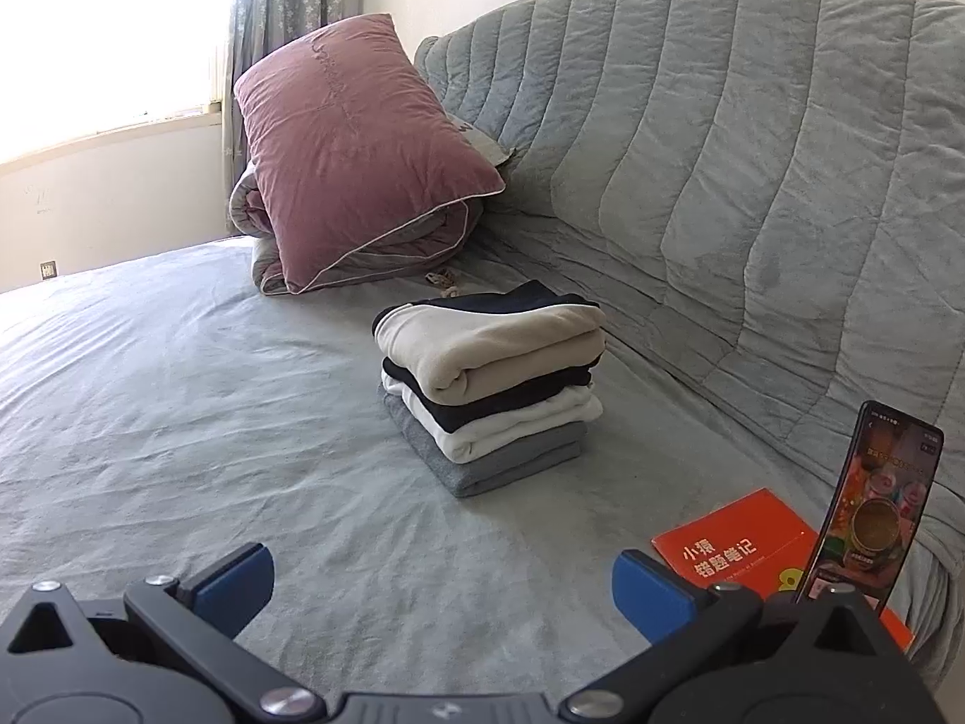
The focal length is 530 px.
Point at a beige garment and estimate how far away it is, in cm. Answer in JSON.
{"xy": [463, 358], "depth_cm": 43.6}
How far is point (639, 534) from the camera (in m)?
0.431
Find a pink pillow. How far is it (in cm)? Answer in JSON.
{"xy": [353, 151], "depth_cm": 76.2}
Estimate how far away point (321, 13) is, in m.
1.841
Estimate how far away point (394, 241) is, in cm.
101.8
